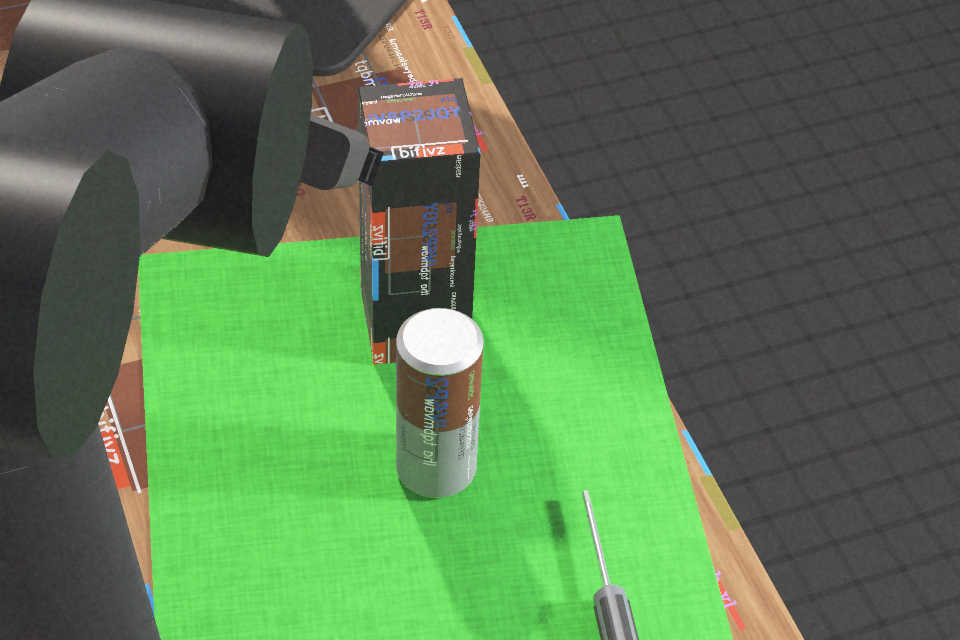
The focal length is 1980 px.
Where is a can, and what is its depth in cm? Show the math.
Location: (438, 401)
Endpoints: (396, 403), (479, 403)
Apparent size = 479 - 396 = 83 px
Actual size: about 5.1 cm
Depth = focal length * actual size / apparent size = 1980 * 5.1 / 83 = 121.7 cm
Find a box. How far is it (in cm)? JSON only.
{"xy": [417, 206], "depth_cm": 125.0}
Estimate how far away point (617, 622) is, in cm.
120.7
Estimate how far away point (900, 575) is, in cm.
230.2
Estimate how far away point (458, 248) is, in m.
1.29
